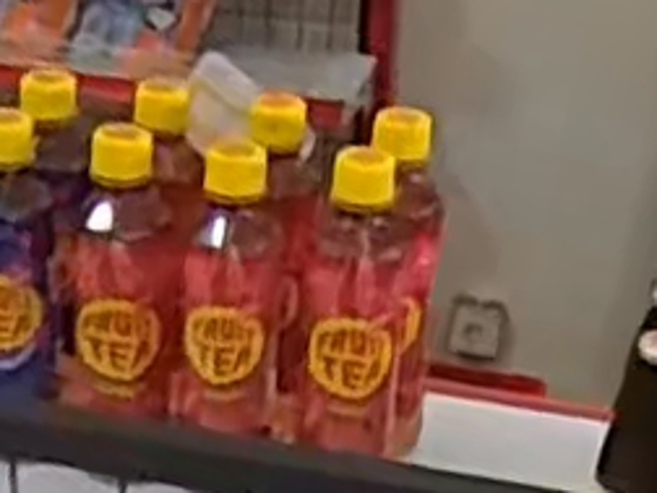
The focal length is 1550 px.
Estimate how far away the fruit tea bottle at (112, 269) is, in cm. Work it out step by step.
Opposite edges: (130, 123), (108, 413)
Physical span ≈ 15.7 cm
Span in pixels = sqrt((130 - 108)^2 + (413 - 123)^2) = 291 px
Depth = focal length * physical span / span in pixels = 1550 * 15.7 / 291 = 83.6 cm
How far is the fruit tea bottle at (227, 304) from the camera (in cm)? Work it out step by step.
Opposite edges: (246, 140), (219, 431)
Physical span ≈ 15.5 cm
Span in pixels = sqrt((246 - 219)^2 + (431 - 140)^2) = 292 px
Depth = focal length * physical span / span in pixels = 1550 * 15.5 / 292 = 82.3 cm
